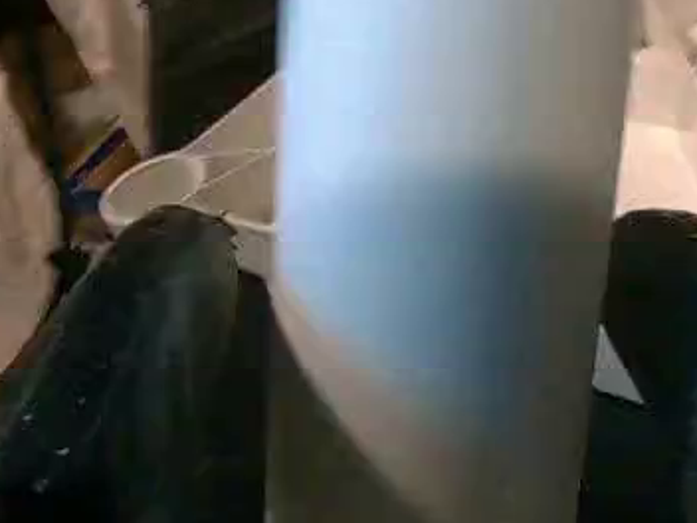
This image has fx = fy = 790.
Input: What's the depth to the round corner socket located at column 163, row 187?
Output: 15.4 inches
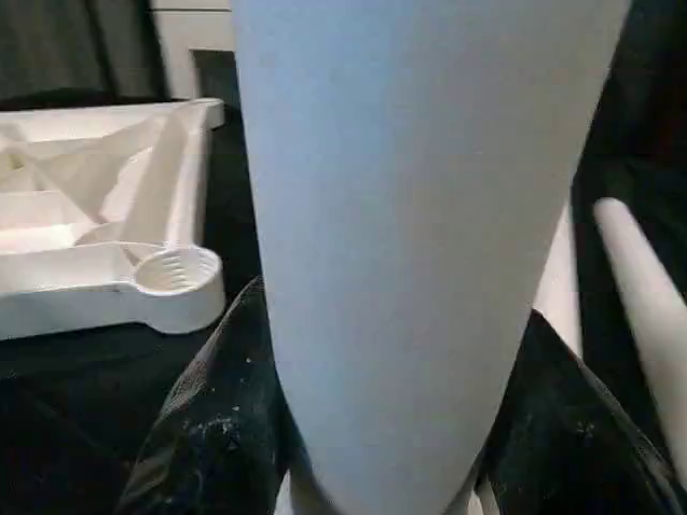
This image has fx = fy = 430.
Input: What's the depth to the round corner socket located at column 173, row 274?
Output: 11.0 inches
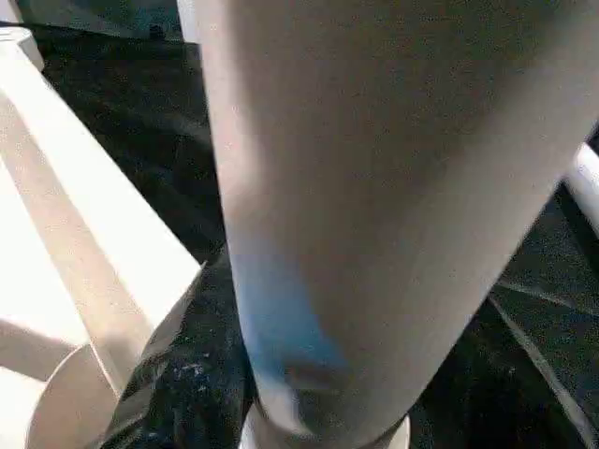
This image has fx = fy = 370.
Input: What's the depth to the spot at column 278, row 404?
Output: 3.1 inches
